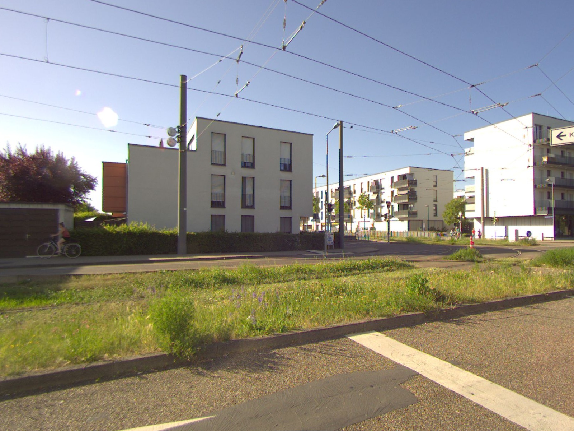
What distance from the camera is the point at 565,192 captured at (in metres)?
48.7

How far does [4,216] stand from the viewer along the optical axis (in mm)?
17690

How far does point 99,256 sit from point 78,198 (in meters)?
12.0

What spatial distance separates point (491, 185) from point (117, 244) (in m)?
50.6

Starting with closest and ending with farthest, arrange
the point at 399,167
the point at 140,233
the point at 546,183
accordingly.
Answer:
the point at 140,233 → the point at 546,183 → the point at 399,167

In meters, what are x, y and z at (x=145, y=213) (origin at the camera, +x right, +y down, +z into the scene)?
(-9.18, -0.14, 23.70)

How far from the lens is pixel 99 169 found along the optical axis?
2373cm

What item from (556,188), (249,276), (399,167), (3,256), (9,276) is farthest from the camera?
(399,167)

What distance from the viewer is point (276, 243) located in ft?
77.4

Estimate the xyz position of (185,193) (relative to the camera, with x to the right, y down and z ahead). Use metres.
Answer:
(-6.98, -1.48, 24.85)

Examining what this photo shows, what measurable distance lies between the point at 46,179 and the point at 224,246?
1248 centimetres

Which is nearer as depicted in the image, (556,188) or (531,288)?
(531,288)

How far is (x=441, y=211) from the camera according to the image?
202ft

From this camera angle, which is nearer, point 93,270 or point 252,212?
point 93,270

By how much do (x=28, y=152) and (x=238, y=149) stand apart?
13503 millimetres

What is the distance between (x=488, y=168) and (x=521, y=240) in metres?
23.7

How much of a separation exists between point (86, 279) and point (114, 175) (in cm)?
1636

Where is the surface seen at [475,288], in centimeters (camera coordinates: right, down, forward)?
(365, 136, 663)

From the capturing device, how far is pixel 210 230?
71.2 feet

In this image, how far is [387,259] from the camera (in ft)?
41.1

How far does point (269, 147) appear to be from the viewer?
27.8m

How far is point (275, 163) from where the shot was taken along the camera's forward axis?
27995mm

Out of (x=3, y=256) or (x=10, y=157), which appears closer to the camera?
(x=3, y=256)
